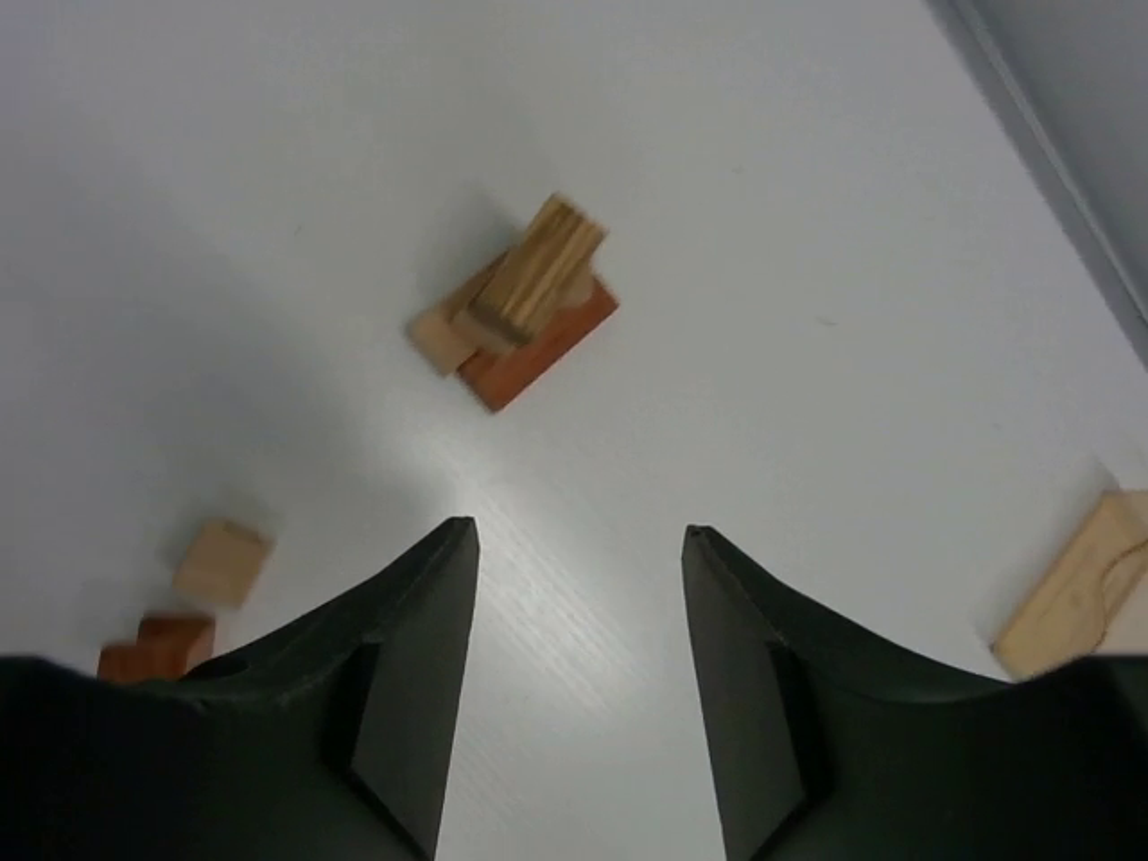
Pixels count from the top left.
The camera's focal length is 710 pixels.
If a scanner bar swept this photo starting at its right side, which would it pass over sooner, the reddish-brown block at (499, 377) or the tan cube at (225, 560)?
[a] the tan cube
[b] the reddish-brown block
[b]

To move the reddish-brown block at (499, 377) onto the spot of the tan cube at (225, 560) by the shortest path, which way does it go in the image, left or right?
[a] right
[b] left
[b]

